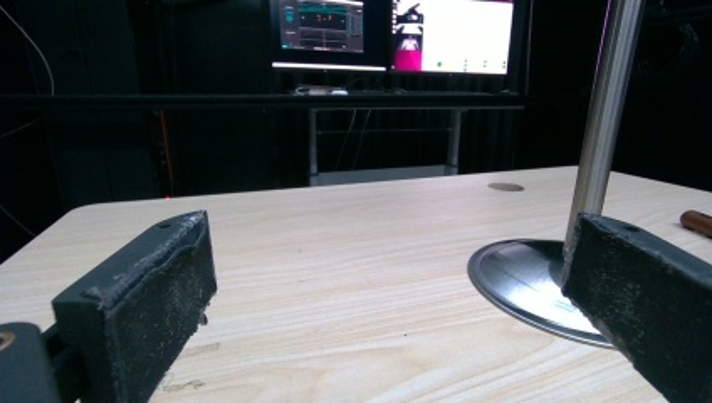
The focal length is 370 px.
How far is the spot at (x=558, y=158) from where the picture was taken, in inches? around 57.9 in
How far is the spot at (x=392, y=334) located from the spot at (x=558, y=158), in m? around 1.509 m
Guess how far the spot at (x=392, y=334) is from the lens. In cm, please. around 21.4 cm
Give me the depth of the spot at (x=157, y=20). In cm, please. around 117.1 cm
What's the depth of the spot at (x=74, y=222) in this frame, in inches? around 15.2 in
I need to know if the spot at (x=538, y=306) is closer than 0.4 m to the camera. yes
